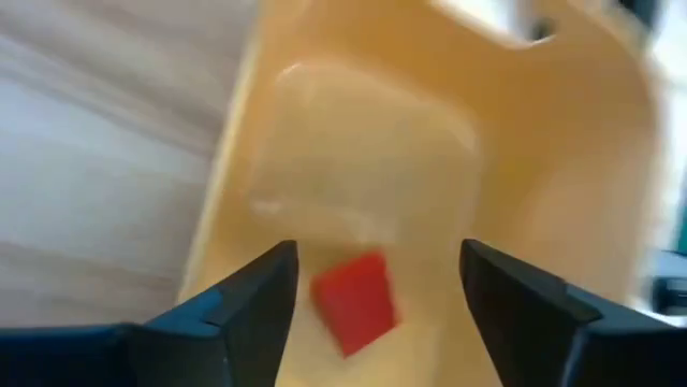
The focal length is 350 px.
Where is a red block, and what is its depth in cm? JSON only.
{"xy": [352, 301], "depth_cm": 15.6}
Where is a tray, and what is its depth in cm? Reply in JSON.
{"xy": [430, 161], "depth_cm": 17.8}
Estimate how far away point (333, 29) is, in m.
0.153
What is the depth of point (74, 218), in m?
0.127
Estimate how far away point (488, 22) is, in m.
0.193
